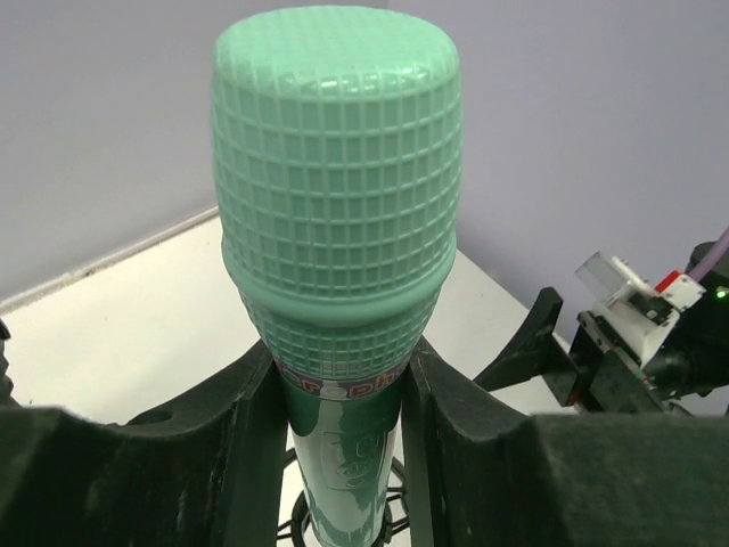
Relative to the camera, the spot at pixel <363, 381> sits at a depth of 10.0 cm.
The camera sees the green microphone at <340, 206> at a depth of 6.5 cm.
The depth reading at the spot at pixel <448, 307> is 73.5 cm.
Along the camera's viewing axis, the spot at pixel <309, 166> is 6.1 cm out.
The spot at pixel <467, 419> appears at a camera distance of 7.2 cm.
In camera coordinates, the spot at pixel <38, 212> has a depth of 51.2 cm.
